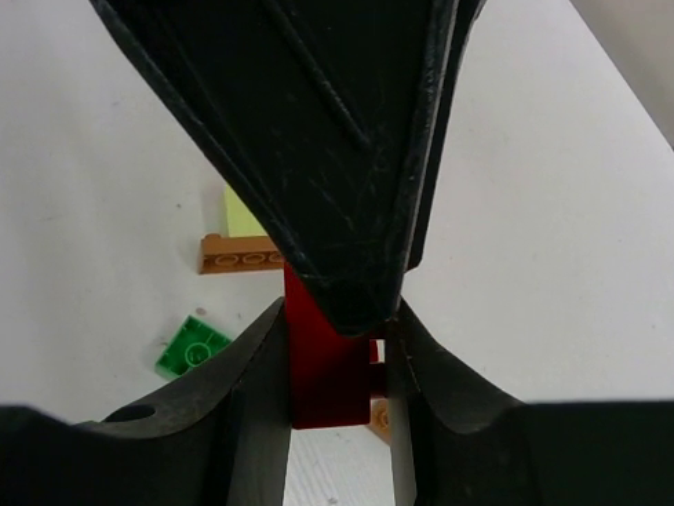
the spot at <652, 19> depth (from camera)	549 mm
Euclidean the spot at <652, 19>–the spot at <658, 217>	228 mm
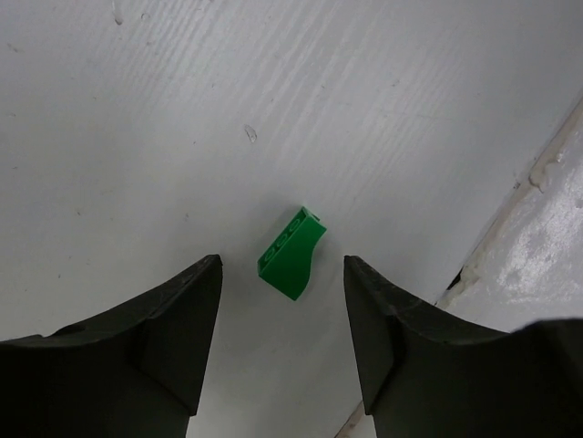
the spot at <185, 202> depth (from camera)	144 mm
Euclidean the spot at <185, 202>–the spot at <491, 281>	145 mm
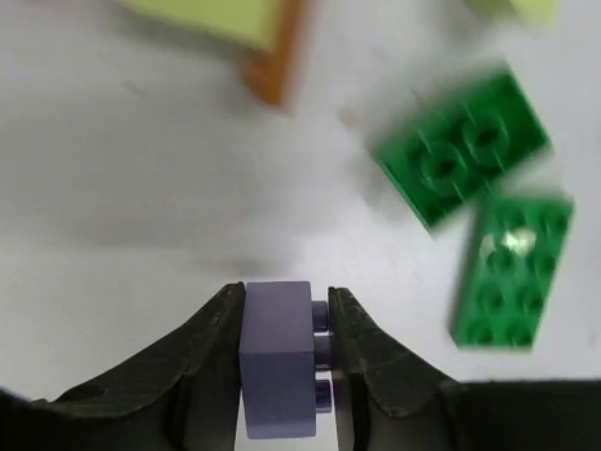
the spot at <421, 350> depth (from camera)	211 mm
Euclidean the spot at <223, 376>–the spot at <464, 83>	130 mm
